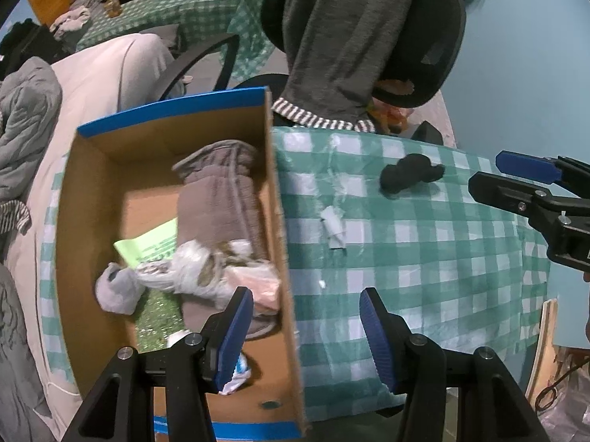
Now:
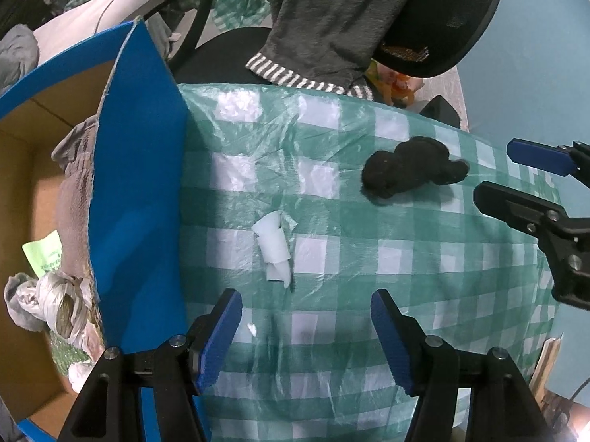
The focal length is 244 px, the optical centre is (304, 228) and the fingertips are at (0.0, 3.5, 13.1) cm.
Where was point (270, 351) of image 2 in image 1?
[334, 299]
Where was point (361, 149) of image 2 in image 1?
[377, 165]
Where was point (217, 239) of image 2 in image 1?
[296, 225]
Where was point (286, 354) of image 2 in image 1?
[345, 301]
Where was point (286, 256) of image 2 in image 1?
[342, 231]
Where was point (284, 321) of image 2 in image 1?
[342, 276]
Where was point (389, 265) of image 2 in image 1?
[403, 236]
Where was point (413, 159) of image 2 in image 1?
[409, 168]
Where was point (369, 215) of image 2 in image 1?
[386, 205]
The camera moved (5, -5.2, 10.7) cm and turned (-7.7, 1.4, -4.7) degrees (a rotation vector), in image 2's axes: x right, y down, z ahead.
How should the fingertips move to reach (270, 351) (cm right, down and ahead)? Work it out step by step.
In image 1: (334, 299)
Lens distortion: too large to triangulate
Depth ≈ 17.8 cm
Right of the camera ≈ -2.8 cm
Down from the camera ≈ 9.9 cm
Offset = (right, down, depth) − fingertips = (-2.8, 9.9, 17.8) − (0.0, 3.5, 13.1) = (-2.8, 6.4, 4.7) cm
Is that point where the fingertips would close? no
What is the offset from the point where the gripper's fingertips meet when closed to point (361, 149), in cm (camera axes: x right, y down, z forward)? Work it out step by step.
In image 1: (377, 165)
Lens distortion: too large to triangulate
Depth ≈ 19.5 cm
Right of the camera ≈ 4.8 cm
Down from the camera ≈ -6.8 cm
Offset = (right, down, depth) − fingertips = (4.8, -6.8, 19.5) − (0.0, 3.5, 13.1) = (4.8, -10.3, 6.4) cm
Is that point where the fingertips would close? no
